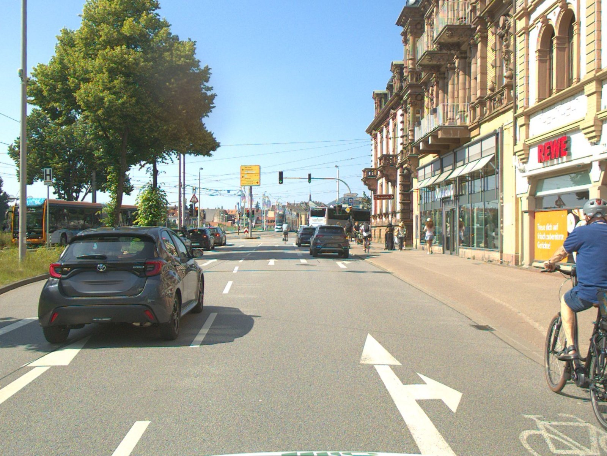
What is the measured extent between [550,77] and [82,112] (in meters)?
20.8

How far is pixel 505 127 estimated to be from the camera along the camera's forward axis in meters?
22.5

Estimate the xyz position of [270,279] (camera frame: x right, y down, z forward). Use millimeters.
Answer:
(-915, 1349, 17023)

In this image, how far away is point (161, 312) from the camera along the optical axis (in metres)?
7.45

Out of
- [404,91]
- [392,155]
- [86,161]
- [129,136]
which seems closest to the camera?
[129,136]

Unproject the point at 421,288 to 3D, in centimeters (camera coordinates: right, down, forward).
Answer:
(292, 144, 1523)

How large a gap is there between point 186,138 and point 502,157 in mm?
14283

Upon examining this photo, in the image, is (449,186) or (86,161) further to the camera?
(86,161)

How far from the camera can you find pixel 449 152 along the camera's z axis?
1164 inches

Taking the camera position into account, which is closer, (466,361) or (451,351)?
(466,361)

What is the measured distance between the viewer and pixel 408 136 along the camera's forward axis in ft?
129

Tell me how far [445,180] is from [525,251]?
400 inches

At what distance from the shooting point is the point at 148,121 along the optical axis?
28.2 meters

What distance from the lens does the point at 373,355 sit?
7.34 meters

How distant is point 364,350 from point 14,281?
1247 centimetres

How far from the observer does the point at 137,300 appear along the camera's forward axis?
23.9ft

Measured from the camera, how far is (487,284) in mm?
15571

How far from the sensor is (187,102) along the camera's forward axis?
99.5 feet

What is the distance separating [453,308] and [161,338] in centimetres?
629

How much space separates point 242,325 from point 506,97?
17165mm

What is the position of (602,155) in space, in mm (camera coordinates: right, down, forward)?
(7536, -1738, 15528)

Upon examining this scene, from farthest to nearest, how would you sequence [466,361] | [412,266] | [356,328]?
[412,266]
[356,328]
[466,361]

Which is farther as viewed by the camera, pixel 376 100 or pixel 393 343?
pixel 376 100
